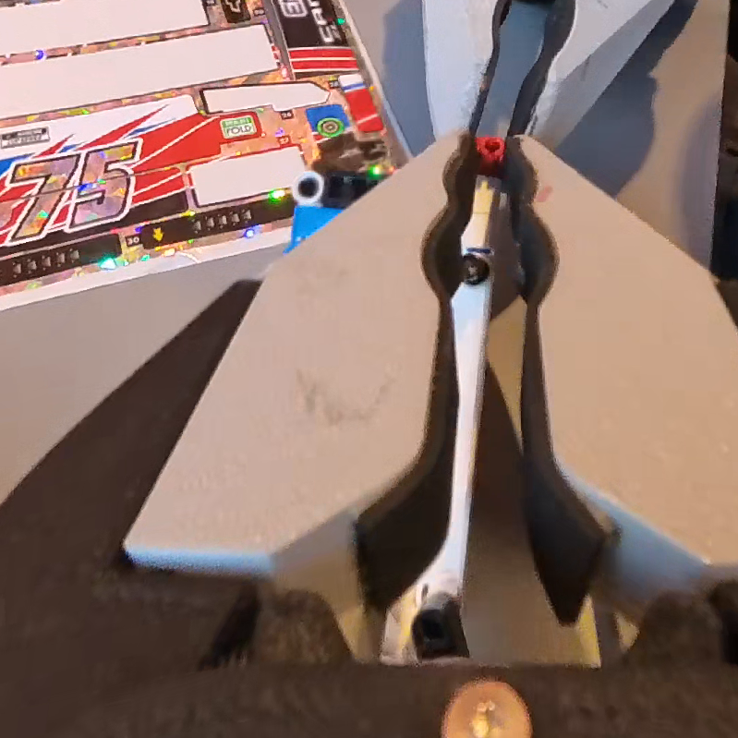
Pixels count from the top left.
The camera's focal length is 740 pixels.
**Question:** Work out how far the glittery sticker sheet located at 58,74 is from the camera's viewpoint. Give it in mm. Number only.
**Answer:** 233

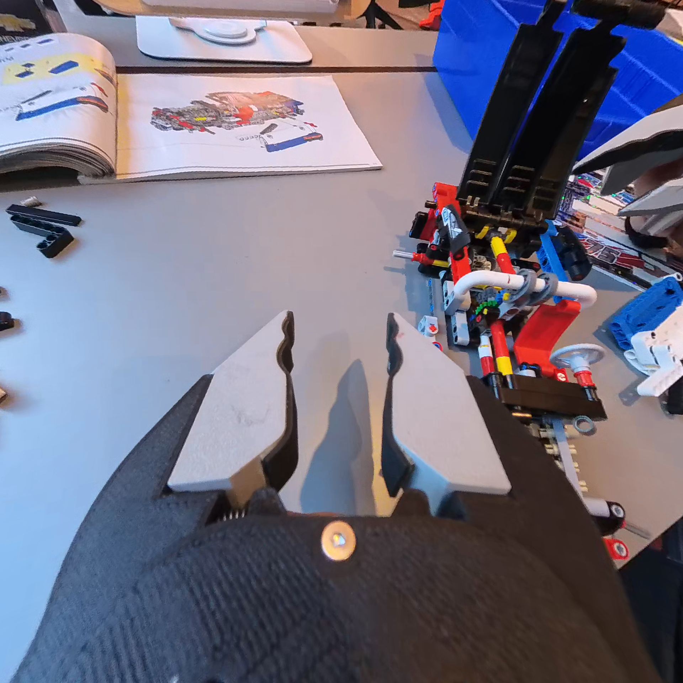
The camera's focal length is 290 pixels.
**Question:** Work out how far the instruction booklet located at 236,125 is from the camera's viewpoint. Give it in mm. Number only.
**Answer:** 304

